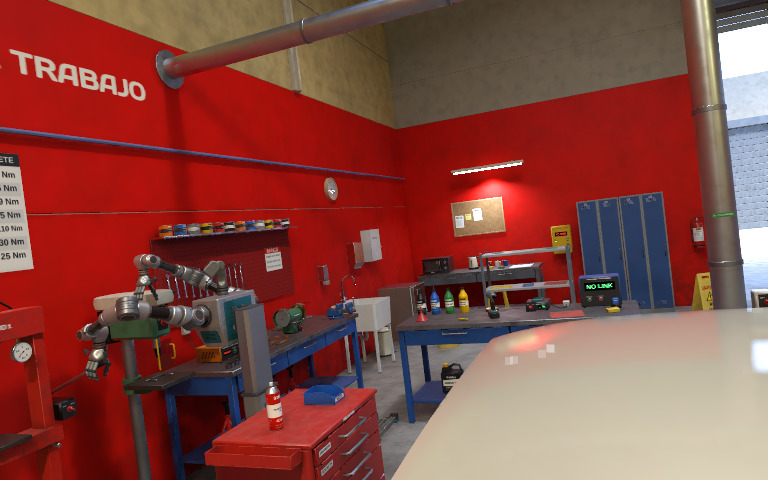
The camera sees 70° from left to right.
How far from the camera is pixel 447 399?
1199mm

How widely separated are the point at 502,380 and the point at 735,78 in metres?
25.16

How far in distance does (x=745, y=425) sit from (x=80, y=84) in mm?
4184

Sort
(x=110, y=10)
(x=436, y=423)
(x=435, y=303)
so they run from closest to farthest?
1. (x=436, y=423)
2. (x=110, y=10)
3. (x=435, y=303)

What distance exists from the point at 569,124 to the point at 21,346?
8165mm

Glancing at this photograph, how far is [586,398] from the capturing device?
0.99 m

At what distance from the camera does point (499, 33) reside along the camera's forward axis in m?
9.15

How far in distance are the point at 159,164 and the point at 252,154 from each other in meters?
1.33

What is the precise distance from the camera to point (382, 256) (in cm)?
864.1

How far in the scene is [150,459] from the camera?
398.3cm

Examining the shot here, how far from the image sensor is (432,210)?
384.68 inches

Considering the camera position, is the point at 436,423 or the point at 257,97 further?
the point at 257,97

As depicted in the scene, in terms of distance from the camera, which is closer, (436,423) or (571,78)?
(436,423)

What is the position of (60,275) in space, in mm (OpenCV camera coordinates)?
(-2066, 227, 3474)

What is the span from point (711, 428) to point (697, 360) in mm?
324

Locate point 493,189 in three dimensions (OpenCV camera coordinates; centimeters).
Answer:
(188.3, -86.9, 935.6)

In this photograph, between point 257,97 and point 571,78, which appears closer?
point 257,97

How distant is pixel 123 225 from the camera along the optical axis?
397.8cm

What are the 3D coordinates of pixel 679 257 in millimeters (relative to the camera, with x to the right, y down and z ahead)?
(4562, 270, 8398)

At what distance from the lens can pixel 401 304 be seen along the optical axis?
8148 mm

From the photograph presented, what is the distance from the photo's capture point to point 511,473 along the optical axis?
0.81 metres

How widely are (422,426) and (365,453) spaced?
2362 millimetres

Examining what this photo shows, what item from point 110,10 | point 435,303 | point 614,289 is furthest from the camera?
point 435,303
